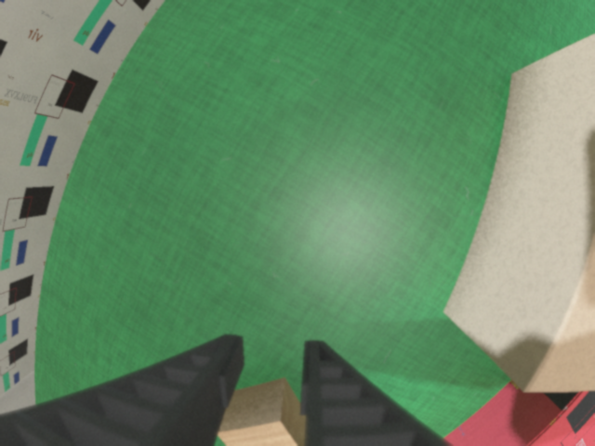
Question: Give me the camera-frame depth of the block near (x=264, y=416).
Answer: 7.9 cm

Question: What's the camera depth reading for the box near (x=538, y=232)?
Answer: 5.7 cm

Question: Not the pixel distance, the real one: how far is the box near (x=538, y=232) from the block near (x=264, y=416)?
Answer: 9.7 cm

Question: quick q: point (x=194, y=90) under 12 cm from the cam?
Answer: yes

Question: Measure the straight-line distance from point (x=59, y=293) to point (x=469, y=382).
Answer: 18.6 cm

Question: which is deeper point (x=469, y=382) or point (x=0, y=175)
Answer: point (x=0, y=175)

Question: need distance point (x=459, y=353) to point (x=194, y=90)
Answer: 13.8 cm

